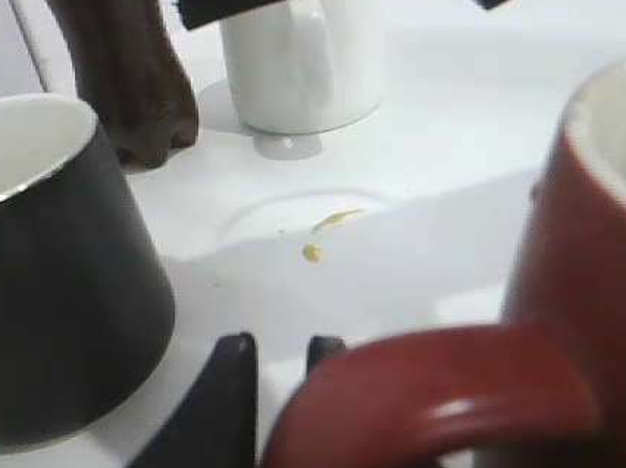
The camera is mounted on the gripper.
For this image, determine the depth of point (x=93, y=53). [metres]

0.315 m

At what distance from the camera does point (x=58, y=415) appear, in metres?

0.214 m

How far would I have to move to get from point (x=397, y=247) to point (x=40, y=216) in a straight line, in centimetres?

13.2 cm

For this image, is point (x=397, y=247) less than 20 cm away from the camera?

no

